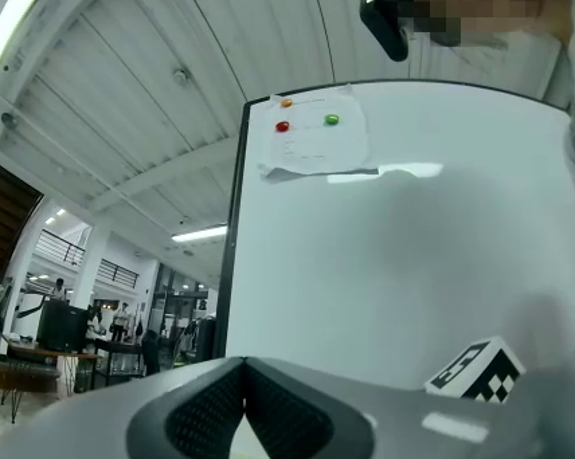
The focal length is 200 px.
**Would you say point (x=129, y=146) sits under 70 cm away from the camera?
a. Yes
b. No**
b. No

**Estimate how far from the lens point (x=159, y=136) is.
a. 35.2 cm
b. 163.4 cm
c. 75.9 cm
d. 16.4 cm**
b. 163.4 cm

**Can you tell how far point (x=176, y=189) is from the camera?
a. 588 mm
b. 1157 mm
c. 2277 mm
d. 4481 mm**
c. 2277 mm

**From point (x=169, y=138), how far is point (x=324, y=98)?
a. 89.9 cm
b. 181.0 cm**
b. 181.0 cm

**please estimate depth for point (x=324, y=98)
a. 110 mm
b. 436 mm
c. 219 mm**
b. 436 mm

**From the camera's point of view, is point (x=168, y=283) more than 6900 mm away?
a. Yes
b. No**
b. No

